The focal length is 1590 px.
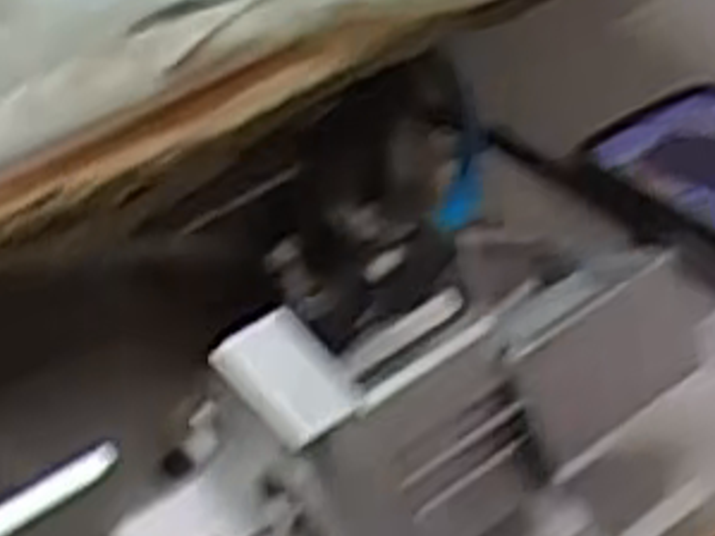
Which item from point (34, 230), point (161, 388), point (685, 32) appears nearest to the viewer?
point (34, 230)

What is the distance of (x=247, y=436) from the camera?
44.4 centimetres

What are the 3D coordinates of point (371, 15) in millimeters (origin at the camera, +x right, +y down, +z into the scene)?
(4, -71, 454)

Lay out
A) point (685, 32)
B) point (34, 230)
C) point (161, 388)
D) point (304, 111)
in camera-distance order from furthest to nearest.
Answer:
point (685, 32)
point (161, 388)
point (304, 111)
point (34, 230)

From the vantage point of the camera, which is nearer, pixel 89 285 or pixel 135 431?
pixel 89 285

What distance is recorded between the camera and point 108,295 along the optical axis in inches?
17.89

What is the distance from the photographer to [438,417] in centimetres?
41.7

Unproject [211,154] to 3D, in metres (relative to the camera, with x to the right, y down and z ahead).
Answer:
(-0.039, -0.030, 0.430)

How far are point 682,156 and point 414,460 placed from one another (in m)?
0.275

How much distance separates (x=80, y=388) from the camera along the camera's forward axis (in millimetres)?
502

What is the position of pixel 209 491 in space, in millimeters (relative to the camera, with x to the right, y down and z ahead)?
(-42, 64, 452)

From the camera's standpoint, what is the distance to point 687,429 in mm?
523

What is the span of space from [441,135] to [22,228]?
25.5 centimetres

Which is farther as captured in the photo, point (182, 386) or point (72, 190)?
point (182, 386)

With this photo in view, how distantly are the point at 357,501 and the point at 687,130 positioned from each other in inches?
12.12

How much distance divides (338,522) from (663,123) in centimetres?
30.7

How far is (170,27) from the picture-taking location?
0.438m

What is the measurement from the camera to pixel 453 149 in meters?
0.639

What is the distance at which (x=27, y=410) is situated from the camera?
1.634 feet

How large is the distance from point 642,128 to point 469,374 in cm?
26.7

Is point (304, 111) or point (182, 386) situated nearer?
point (304, 111)

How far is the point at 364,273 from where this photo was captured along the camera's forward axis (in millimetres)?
432

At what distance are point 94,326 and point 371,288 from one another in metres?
0.090
